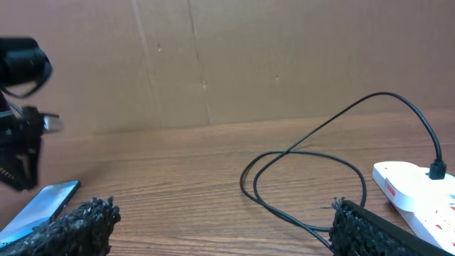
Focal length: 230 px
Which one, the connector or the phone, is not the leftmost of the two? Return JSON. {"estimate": "the connector"}
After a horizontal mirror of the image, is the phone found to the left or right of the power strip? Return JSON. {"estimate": "right"}
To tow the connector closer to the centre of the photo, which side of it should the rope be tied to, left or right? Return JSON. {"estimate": "left"}
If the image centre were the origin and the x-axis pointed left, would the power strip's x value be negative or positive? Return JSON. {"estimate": "negative"}
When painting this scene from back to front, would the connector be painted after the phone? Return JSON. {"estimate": "yes"}
